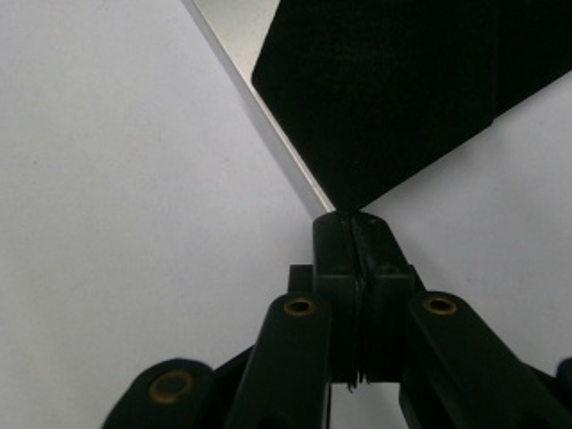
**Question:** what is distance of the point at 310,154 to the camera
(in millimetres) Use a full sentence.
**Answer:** The z-distance from the camera to the point at 310,154 is 103 mm.

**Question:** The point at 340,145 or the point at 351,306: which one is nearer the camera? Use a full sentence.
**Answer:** In the comparison between the point at 340,145 and the point at 351,306, the closer to the camera is the point at 351,306.

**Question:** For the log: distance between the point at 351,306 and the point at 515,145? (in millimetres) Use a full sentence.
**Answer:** From the point at 351,306 to the point at 515,145 it is 72 mm.

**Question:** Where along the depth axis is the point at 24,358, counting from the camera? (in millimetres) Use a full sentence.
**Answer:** Along the camera's viewing axis, the point at 24,358 is 123 mm out.

